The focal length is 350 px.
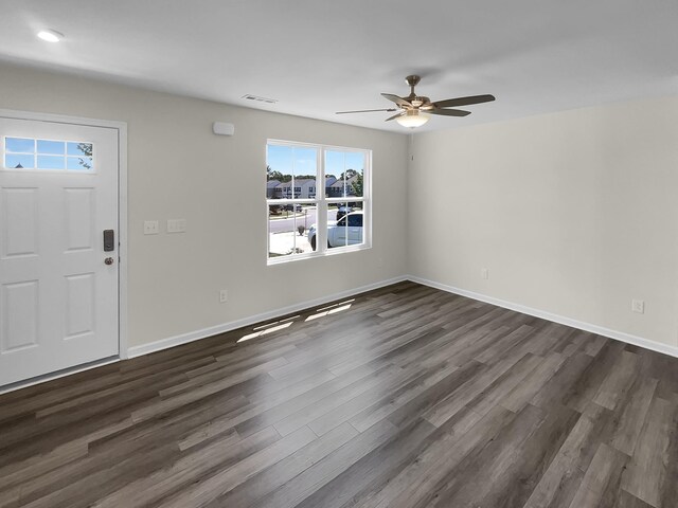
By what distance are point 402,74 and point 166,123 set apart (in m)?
2.24

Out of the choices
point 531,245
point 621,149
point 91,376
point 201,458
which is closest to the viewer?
point 201,458

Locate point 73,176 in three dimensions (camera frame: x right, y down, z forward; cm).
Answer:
(-224, -66, 292)

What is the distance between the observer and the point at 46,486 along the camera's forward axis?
72.7 inches

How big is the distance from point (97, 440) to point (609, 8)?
3.85 metres

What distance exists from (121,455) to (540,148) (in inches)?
195

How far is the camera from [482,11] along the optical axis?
6.00 feet

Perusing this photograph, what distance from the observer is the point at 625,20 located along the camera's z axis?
1.91 m

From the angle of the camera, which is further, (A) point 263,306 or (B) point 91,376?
(A) point 263,306

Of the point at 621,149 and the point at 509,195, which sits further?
the point at 509,195

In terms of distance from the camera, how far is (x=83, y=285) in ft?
9.94

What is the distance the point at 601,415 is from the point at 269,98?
3877mm

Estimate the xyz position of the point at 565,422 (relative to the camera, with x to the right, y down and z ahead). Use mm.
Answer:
(1549, 1157, 2369)

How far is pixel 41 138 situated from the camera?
2.76 metres

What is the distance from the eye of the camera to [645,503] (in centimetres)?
175

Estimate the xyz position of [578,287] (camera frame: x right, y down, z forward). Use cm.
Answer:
(279, 39, 403)

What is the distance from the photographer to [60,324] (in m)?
2.95

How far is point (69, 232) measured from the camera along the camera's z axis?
2.94 meters

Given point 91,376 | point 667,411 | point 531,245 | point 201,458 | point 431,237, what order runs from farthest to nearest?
point 431,237, point 531,245, point 91,376, point 667,411, point 201,458

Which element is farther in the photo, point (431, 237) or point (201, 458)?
point (431, 237)

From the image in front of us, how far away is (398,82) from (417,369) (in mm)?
2514

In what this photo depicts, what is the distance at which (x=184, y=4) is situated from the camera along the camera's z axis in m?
1.79

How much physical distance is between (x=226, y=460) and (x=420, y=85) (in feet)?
10.5
